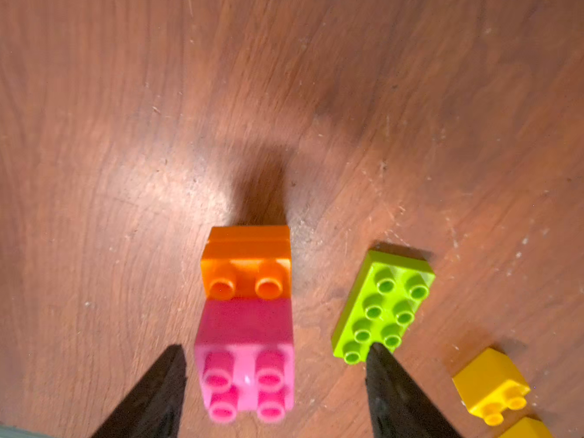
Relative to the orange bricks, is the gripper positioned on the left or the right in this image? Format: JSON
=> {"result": "right"}
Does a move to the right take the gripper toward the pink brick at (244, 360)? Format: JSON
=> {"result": false}
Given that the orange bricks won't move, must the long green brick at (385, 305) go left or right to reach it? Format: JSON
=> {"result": "left"}
